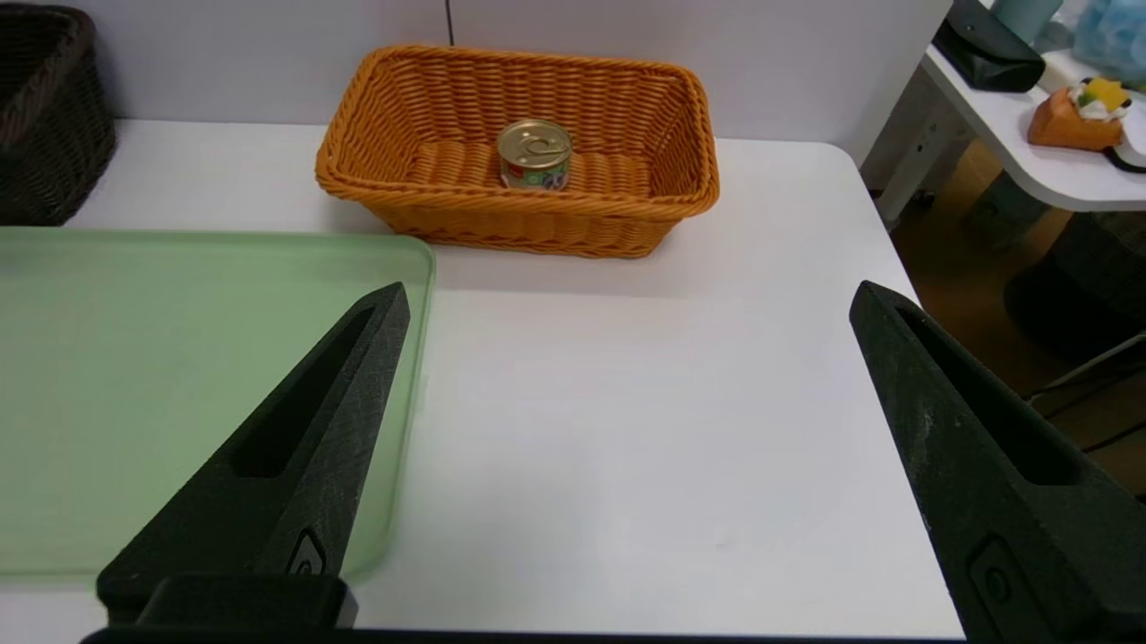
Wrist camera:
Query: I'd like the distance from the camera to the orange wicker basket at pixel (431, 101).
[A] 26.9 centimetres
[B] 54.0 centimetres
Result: [B]
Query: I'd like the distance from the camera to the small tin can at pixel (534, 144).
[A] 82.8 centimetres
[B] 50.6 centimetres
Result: [B]
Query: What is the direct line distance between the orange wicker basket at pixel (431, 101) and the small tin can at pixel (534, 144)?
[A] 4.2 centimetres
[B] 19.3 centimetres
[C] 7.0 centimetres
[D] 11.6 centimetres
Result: [D]
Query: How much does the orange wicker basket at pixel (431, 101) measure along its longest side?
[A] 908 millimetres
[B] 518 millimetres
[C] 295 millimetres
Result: [C]
